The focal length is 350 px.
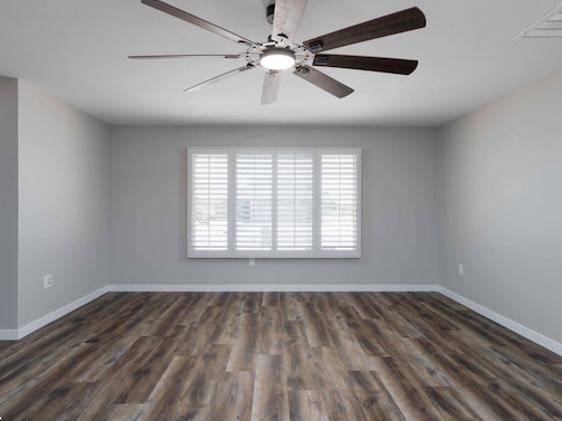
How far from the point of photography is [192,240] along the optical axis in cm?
504

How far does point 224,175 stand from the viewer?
5.05 metres

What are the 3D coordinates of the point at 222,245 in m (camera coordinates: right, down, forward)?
(-0.83, 0.49, 5.05)

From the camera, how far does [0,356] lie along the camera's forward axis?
2925mm

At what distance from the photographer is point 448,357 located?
291 centimetres

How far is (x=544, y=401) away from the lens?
7.50 ft

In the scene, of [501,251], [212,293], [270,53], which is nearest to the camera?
[270,53]

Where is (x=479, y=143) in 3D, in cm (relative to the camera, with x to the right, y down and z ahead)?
(235, -80, 417)

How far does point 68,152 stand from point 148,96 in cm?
125

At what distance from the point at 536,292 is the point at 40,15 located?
4473 mm

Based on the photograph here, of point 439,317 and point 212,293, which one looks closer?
point 439,317

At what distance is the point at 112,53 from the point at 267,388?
2.73 m

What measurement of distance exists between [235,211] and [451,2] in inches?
144

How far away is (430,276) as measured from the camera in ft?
17.0

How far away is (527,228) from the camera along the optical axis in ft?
11.1

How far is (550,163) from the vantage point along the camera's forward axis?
3117 millimetres

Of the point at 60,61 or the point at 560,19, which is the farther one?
the point at 60,61

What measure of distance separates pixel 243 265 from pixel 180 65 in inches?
118

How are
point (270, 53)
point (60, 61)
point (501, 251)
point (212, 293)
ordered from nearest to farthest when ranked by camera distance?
point (270, 53) → point (60, 61) → point (501, 251) → point (212, 293)

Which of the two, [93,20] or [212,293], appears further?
[212,293]

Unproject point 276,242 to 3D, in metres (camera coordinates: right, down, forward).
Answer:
(-0.06, 0.46, 5.08)

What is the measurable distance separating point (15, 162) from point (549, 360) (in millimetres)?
4981

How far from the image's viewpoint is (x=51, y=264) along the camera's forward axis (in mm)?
3811
